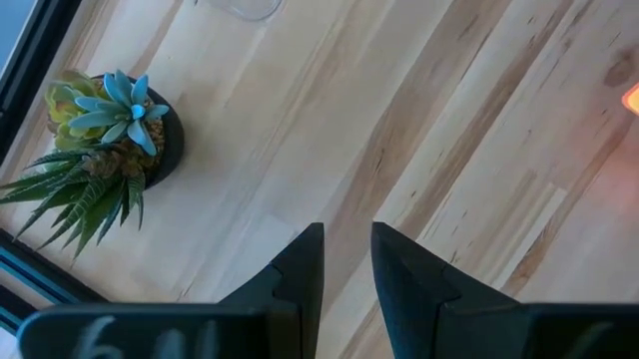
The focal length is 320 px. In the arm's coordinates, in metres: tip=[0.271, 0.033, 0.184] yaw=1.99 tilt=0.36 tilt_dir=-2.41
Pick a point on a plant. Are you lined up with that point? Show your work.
Plant: at (121, 113)
Going straight down, the gripper lands at: (358, 201)
Offset right in the picture: about -0.172 m
Offset up in the picture: about 0.070 m
Picture right, in the arm's axes = (cos(yaw), sin(yaw)) = (cos(1.99), sin(1.99)) = (-0.407, 0.913)
Picture up, in the arm's axes = (-sin(yaw), cos(yaw)) = (-0.913, -0.407)
Move = offset right * picture right + offset up * picture up = -0.172 * (-0.407, 0.913) + 0.070 * (-0.913, -0.407) = (0.006, -0.186) m
Target = tip + move = (0.271, 0.033) + (0.006, -0.186) = (0.277, -0.153) m
Length of the move = sqrt(0.006^2 + (-0.186)^2) = 0.186 m
Lined up (within 0.02 m)? 0.186 >= 0.02, so no
